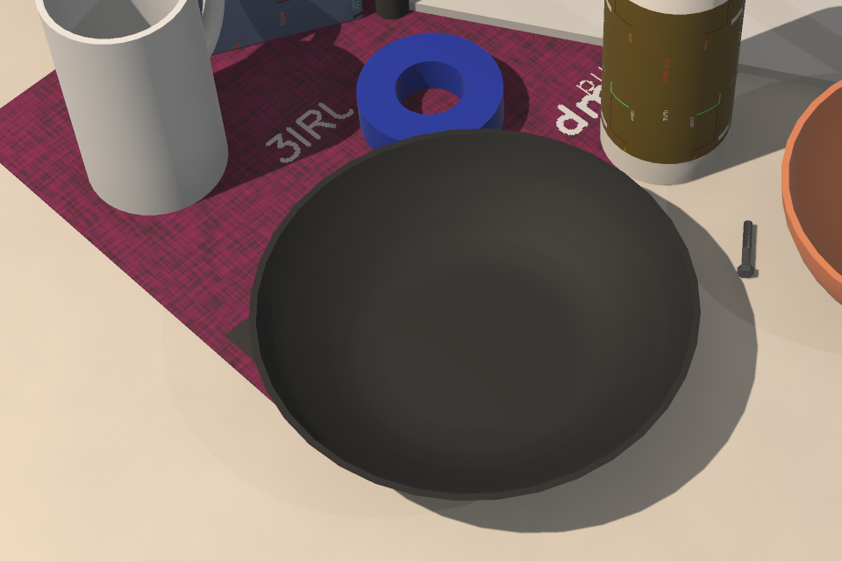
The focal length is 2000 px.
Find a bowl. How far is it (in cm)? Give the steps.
Position in the image: (474, 314)
Endpoints: (249, 314), (700, 314)
Size in pixels = 700 - 249 = 451 px
True size: about 18.4 cm
Distance = focal length * true size / size in pixels = 2000 * 18.4 / 451 = 81.6 cm
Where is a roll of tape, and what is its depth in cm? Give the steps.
Position in the image: (424, 71)
Endpoints: (357, 97), (501, 74)
Size in pixels = sqrt((501 - 357)^2 + (97 - 74)^2) = 146 px
True size: about 6.7 cm
Distance = focal length * true size / size in pixels = 2000 * 6.7 / 146 = 91.8 cm
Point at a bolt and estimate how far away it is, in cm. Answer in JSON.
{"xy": [746, 248], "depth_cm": 87.0}
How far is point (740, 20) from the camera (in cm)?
83.4
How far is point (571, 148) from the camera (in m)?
0.86
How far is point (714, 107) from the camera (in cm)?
86.3
